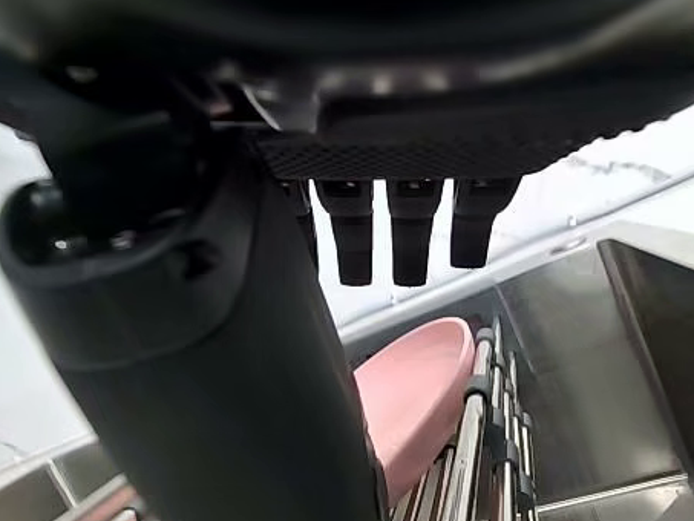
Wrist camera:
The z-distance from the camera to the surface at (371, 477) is 7.1 cm.
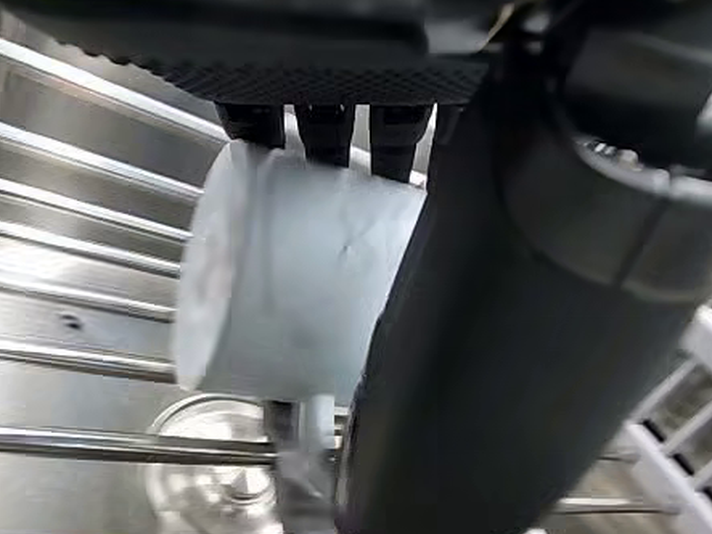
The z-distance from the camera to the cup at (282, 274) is 10.2 cm.
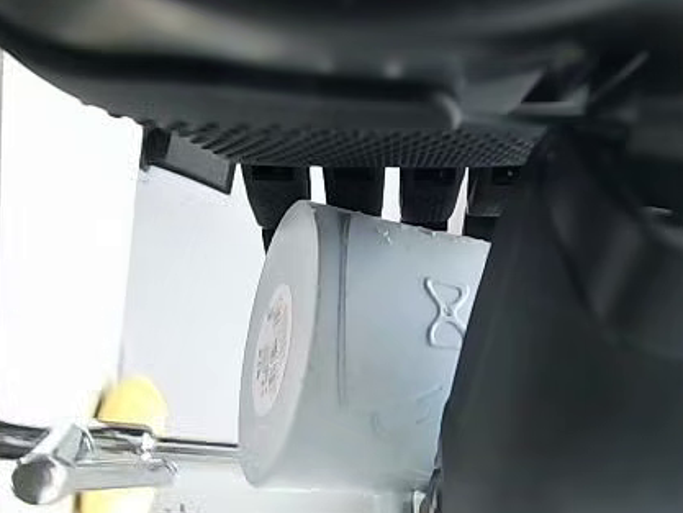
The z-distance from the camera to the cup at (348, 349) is 9.1 cm.
